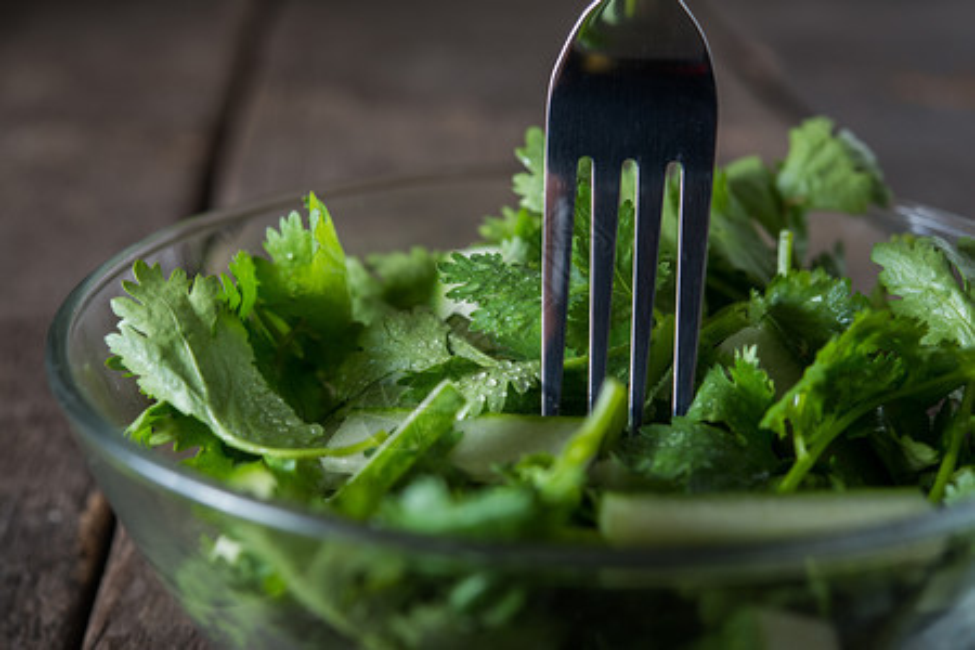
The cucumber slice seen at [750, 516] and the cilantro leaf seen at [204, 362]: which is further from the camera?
cilantro leaf

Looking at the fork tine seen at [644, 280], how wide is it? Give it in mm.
3

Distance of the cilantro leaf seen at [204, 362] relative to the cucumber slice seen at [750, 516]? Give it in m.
0.092

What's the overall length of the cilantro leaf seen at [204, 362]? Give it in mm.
40

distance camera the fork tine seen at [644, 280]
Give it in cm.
27.7

